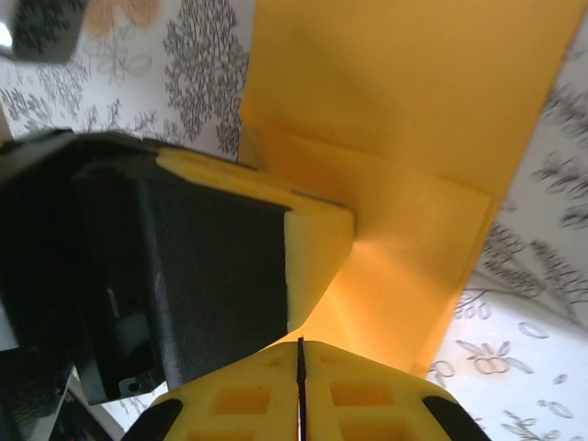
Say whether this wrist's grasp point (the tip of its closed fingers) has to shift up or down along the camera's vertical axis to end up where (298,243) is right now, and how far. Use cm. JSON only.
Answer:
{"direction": "up", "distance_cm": 3.0}

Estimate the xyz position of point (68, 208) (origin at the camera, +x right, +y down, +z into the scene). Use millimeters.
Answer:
(-52, -3, 80)

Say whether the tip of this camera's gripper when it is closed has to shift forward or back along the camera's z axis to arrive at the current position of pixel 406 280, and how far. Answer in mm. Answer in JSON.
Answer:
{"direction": "forward", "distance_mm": 23}

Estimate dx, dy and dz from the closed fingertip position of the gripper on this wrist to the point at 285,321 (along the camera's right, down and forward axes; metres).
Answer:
(-0.004, -0.009, 0.002)

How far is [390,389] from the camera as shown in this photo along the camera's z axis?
0.066 m

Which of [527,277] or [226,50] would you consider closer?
[527,277]

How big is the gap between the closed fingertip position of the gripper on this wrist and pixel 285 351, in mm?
13

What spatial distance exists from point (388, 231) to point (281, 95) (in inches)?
2.38

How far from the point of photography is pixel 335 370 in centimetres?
7.2

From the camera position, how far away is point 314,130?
0.123 meters

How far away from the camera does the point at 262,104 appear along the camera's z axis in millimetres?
133

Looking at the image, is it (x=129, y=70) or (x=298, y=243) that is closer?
(x=298, y=243)

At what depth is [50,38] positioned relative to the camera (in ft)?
0.272

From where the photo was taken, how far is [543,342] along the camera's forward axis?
0.097 meters

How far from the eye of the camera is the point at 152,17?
0.158 meters

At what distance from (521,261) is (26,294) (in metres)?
0.112

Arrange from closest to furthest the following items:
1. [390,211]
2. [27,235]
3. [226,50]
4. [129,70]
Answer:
[27,235]
[390,211]
[226,50]
[129,70]

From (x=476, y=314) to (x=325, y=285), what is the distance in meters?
0.046

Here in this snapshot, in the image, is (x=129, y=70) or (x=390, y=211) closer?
(x=390, y=211)

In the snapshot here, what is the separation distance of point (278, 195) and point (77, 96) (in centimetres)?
18.3

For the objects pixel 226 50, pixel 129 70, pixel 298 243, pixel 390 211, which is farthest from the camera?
pixel 129 70

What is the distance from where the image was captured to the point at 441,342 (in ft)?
0.375

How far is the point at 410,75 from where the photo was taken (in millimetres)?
100

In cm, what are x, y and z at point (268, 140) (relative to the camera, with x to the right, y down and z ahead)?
(-1.1, -3.0, 13.5)

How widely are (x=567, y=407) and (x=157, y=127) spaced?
0.617 feet

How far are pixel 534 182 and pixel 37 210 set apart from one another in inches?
4.38

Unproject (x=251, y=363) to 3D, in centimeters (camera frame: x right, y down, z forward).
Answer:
(-1.0, 3.0, 7.6)
